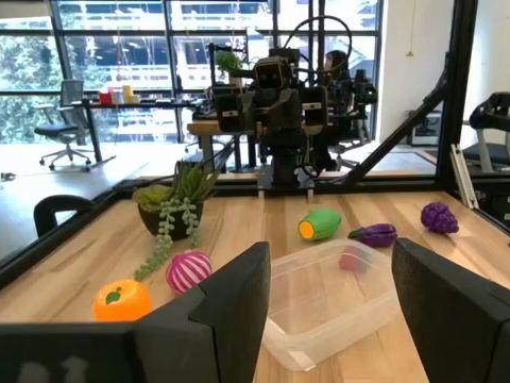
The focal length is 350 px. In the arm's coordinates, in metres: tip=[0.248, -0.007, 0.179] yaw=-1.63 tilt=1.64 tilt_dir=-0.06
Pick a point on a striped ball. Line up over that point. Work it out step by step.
Striped ball: at (189, 270)
Where the gripper would land: below the image
Gap right in the image: about -0.138 m
Gap up in the image: about 0.260 m
Image right, in the arm's axes = (cos(yaw), sin(yaw)) = (cos(-1.63), sin(-1.63)) = (-0.059, -0.998)
Image up, in the arm's axes = (-sin(yaw), cos(yaw)) = (0.998, -0.059)
Move = gap right * image right + gap up * image up = -0.138 * (-0.059, -0.998) + 0.260 * (0.998, -0.059) = (0.268, 0.122) m
New position = tip + move = (0.248, -0.007) + (0.268, 0.122) = (0.516, 0.115) m
Length of the move = sqrt(0.268^2 + 0.122^2) = 0.294 m
Lined up before the move (within 0.02 m)? 0.294 >= 0.02, so no
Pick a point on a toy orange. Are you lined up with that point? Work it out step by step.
Toy orange: at (122, 303)
Where the gripper would land: below the image
Gap right in the image: about -0.184 m
Gap up in the image: about 0.192 m
Image right, in the arm's axes = (cos(yaw), sin(yaw)) = (cos(-1.63), sin(-1.63)) = (-0.059, -0.998)
Image up, in the arm's axes = (-sin(yaw), cos(yaw)) = (0.998, -0.059)
Move = gap right * image right + gap up * image up = -0.184 * (-0.059, -0.998) + 0.192 * (0.998, -0.059) = (0.202, 0.172) m
New position = tip + move = (0.248, -0.007) + (0.202, 0.172) = (0.450, 0.165) m
Length of the move = sqrt(0.202^2 + 0.172^2) = 0.265 m
Lined up (within 0.02 m)? 0.265 >= 0.02, so no
